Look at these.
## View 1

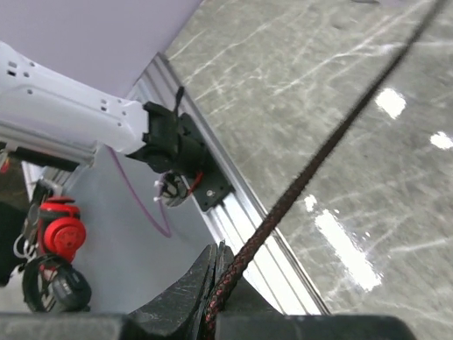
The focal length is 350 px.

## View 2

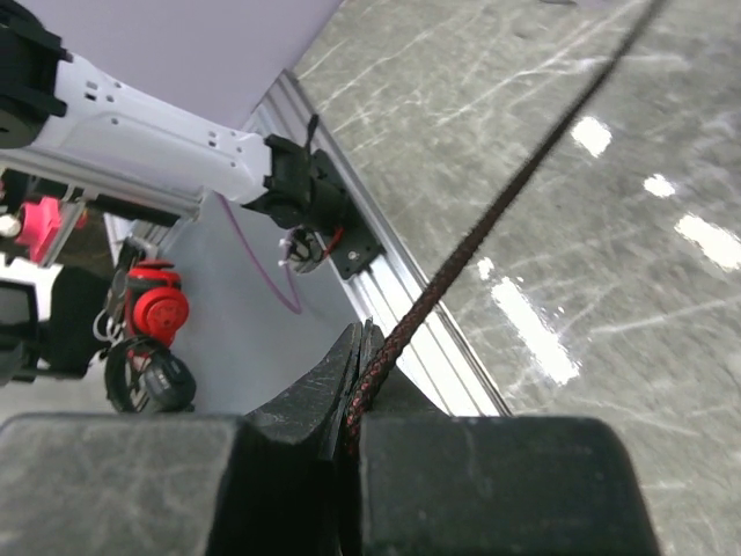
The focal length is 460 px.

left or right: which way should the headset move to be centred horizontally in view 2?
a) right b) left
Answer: a
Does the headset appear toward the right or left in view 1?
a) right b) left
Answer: b
